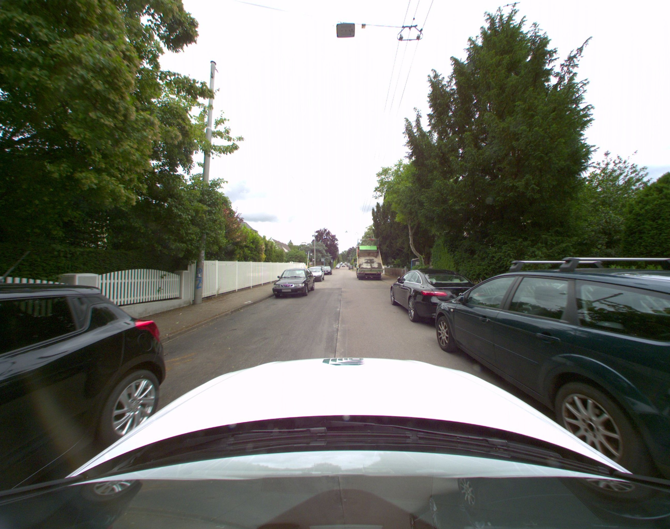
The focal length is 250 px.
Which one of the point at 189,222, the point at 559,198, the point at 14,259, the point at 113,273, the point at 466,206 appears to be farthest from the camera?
the point at 466,206

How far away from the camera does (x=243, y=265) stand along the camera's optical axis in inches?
572

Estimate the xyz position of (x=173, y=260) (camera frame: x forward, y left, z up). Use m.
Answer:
(8.93, 5.94, 0.10)

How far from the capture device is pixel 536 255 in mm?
8278

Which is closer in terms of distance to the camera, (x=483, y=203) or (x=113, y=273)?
(x=113, y=273)

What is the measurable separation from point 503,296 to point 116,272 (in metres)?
8.94

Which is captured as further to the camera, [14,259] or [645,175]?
[645,175]

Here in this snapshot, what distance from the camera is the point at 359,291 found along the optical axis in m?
14.4

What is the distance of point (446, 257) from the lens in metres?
13.5

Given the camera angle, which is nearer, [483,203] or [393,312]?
[393,312]

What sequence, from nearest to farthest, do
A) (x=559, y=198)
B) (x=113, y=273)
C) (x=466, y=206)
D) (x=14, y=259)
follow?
(x=14, y=259)
(x=113, y=273)
(x=559, y=198)
(x=466, y=206)

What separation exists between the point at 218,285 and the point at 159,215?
4.79 meters

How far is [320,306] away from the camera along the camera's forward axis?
9.58 metres

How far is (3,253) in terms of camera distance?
15.0 ft

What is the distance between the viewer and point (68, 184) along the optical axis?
4.67m

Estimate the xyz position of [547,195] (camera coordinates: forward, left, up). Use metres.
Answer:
(8.52, -7.05, 2.25)

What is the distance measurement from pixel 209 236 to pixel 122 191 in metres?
5.26

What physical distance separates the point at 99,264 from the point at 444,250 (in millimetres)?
13966

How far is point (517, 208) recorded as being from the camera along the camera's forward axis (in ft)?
32.6

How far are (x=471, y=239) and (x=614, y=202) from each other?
16.4 ft

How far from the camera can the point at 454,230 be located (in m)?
14.8

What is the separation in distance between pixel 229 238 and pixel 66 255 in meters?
7.16

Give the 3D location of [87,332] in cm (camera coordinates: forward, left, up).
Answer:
(205, 206, -56)
